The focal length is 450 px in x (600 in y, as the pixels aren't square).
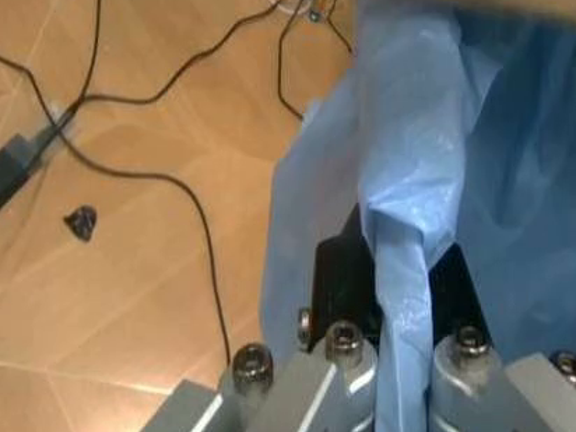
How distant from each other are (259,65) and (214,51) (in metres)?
0.107

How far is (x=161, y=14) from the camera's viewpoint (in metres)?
1.122

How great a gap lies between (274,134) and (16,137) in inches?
19.58

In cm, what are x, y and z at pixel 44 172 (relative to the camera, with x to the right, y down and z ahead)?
(-45.9, -6.1, 92.7)

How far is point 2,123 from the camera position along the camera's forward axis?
37.49 inches

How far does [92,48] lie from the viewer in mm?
1053

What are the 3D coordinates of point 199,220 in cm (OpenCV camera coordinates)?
(-17.4, 0.7, 94.5)

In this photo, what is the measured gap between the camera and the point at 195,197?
96.2cm

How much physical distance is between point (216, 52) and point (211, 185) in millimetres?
277

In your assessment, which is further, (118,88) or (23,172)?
(118,88)

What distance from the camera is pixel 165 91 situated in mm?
1046

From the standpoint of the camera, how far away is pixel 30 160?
0.907 metres

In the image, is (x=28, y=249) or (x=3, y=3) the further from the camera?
(x=3, y=3)

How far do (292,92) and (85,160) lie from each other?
0.462m

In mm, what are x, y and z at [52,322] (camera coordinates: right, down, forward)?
(-400, 138, 830)

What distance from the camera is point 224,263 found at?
92.0 cm

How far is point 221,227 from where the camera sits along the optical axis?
94.6 centimetres

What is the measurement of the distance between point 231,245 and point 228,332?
0.446ft

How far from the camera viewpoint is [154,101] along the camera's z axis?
1030 mm

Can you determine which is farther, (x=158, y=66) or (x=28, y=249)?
(x=158, y=66)
